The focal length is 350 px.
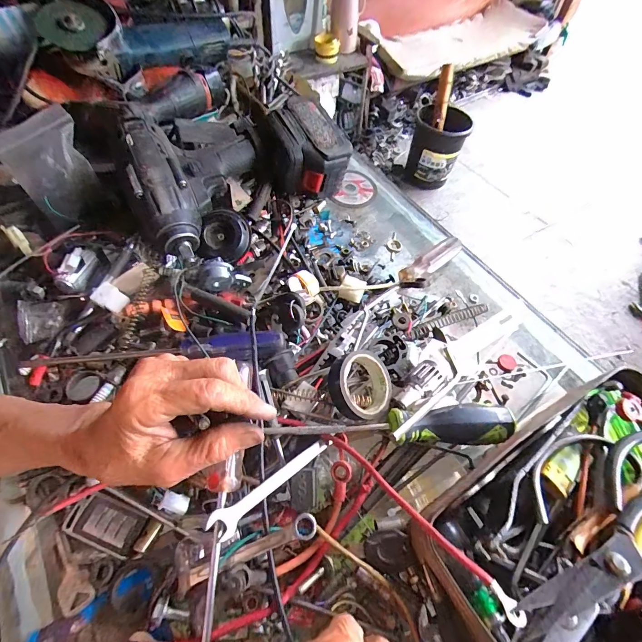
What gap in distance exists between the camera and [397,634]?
23.6 centimetres

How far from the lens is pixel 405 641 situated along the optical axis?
9.20 inches

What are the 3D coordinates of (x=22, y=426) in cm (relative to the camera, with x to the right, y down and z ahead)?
(-21.3, 7.5, 24.8)

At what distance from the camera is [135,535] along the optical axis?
0.263 metres

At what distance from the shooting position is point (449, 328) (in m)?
0.375

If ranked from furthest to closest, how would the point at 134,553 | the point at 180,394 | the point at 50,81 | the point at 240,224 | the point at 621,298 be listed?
1. the point at 621,298
2. the point at 50,81
3. the point at 240,224
4. the point at 134,553
5. the point at 180,394

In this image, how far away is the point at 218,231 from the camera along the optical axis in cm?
41.4

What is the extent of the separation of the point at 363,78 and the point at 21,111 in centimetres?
186.2

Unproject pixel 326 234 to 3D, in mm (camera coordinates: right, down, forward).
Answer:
(7, -112, 450)

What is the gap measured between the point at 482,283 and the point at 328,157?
24.0 cm

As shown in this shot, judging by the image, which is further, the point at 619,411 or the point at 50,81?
the point at 50,81

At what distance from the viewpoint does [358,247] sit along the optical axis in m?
0.438

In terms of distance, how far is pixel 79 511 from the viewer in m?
0.271

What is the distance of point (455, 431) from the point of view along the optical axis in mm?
281

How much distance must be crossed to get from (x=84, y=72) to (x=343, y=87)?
69.26 inches

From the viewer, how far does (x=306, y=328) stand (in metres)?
0.365

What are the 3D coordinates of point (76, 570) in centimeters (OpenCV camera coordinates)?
(-17.9, 18.3, 25.5)

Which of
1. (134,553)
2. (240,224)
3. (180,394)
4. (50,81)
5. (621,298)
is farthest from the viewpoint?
(621,298)

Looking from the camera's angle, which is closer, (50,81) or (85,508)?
(85,508)

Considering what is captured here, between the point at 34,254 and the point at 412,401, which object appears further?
the point at 34,254

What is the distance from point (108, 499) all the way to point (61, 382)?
0.130 m

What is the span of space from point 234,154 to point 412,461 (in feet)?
1.312

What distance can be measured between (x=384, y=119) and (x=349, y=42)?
522 mm
